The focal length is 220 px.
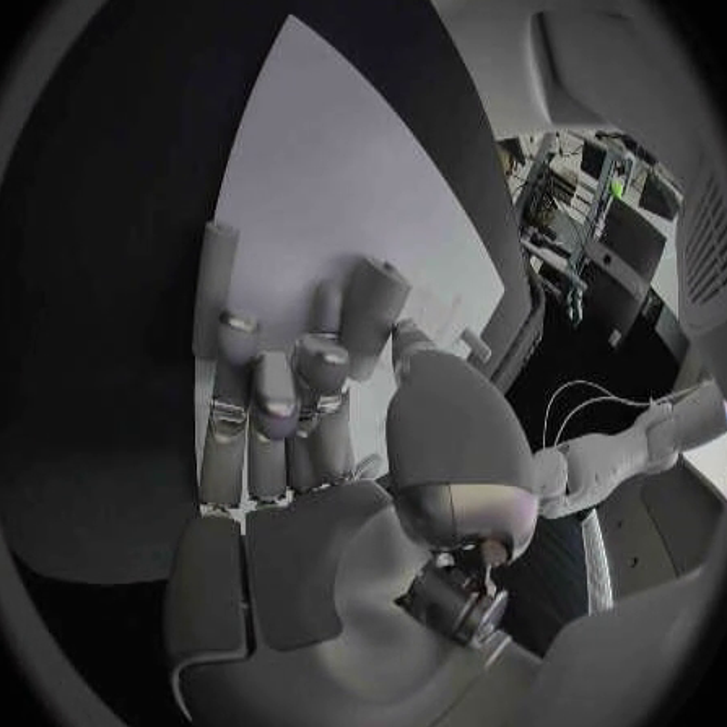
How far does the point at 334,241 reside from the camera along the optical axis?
0.113 meters

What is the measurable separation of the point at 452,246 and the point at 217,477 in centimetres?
21.0

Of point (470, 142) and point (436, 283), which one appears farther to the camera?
point (436, 283)

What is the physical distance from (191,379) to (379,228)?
0.138m

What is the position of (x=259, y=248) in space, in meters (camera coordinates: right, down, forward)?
(-0.050, -0.045, 0.092)

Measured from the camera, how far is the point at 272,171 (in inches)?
3.01

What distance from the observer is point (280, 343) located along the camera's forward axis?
0.128 meters

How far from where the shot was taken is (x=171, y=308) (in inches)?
3.22

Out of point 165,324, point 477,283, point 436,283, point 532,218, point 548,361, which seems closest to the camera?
point 165,324

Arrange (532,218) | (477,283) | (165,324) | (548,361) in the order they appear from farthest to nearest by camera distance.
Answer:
1. (548,361)
2. (532,218)
3. (477,283)
4. (165,324)

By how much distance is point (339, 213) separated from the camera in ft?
0.347

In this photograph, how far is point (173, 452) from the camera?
0.120 meters

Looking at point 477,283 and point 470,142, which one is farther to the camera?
point 477,283

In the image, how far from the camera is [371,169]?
0.330ft

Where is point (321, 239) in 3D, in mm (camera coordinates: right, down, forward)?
(-22, -53, 109)

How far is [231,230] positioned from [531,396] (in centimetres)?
360.3

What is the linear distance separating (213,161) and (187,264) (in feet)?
0.131

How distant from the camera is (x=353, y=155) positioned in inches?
3.59

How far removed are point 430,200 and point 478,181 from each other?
0.070 m

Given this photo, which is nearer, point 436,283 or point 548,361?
point 436,283

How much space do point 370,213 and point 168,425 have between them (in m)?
0.172

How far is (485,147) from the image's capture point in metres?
0.134

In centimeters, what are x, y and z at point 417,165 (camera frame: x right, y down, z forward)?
(3.5, -9.9, 11.3)
